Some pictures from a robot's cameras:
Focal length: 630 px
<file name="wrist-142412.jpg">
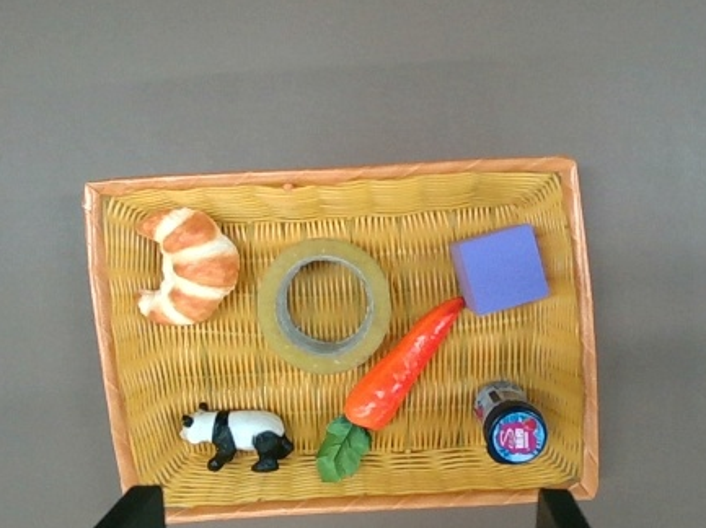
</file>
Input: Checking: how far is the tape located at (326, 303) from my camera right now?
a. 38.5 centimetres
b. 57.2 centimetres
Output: b
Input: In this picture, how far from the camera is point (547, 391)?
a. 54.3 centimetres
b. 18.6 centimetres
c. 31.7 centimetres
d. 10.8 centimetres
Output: a
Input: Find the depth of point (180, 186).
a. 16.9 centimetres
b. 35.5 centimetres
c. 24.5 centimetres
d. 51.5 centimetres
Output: d
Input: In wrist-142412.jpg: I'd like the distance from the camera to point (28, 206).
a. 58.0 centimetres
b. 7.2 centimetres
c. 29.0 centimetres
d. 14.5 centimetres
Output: a
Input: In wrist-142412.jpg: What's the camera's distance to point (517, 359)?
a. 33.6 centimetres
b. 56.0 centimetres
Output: b
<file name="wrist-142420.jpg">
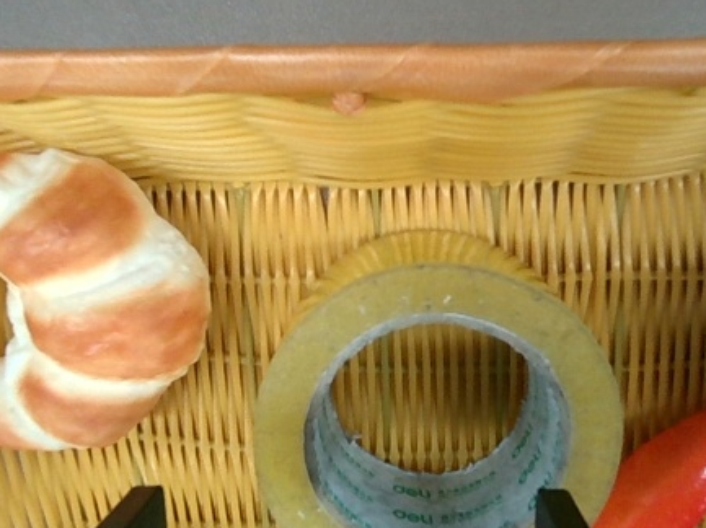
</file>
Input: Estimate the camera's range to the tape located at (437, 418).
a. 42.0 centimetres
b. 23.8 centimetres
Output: b
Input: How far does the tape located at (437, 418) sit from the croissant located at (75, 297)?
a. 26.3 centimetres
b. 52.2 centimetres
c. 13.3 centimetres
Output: c
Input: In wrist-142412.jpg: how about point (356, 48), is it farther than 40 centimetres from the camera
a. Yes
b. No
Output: a
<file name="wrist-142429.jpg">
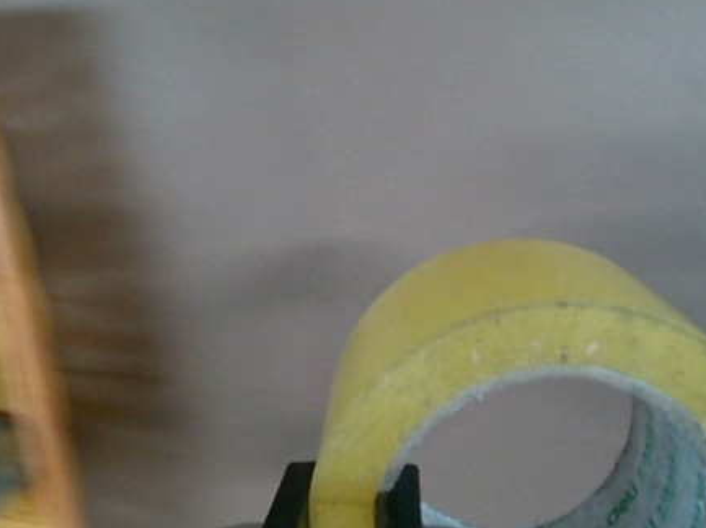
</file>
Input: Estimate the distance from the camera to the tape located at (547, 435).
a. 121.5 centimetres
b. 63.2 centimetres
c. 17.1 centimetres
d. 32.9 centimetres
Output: d
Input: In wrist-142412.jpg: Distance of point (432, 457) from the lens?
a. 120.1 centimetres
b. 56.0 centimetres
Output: b
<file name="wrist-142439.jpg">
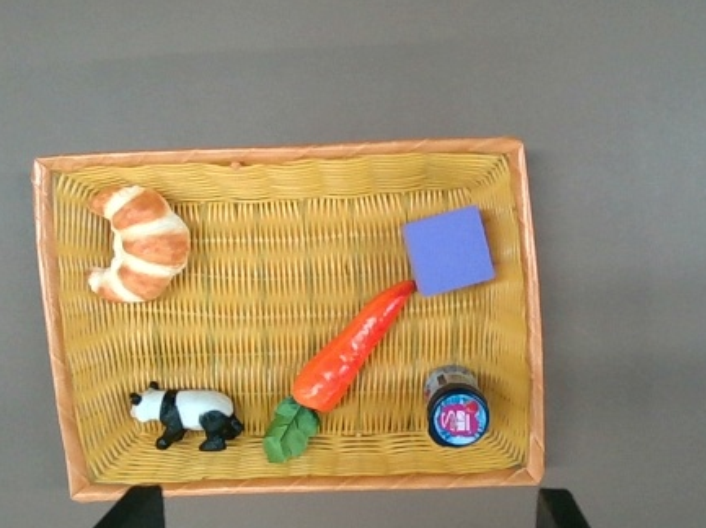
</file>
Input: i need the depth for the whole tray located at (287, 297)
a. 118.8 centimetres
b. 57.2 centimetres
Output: b
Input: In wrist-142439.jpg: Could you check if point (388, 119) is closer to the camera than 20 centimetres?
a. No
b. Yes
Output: a
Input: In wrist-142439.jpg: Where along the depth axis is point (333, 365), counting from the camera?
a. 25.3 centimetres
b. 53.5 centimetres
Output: b
